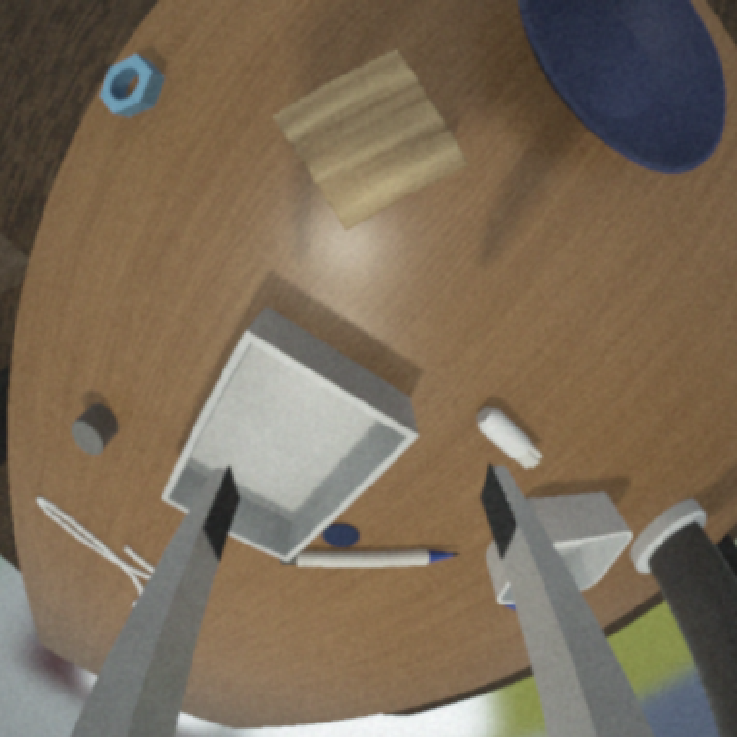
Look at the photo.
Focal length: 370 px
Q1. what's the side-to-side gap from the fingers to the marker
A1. Right by 7 millimetres.

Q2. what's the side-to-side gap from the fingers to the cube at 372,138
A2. Right by 4 millimetres.

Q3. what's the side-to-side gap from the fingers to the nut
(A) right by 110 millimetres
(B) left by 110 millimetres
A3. (B) left by 110 millimetres

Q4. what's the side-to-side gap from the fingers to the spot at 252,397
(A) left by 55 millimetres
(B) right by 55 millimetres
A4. (A) left by 55 millimetres

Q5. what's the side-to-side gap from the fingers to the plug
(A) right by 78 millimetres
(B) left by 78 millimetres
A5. (A) right by 78 millimetres

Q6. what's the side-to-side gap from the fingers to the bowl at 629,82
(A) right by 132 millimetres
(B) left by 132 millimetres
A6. (A) right by 132 millimetres

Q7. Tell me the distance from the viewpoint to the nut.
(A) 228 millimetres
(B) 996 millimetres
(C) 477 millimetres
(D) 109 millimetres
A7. (D) 109 millimetres

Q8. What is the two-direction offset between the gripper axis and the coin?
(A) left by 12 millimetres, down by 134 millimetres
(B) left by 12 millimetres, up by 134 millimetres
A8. (A) left by 12 millimetres, down by 134 millimetres

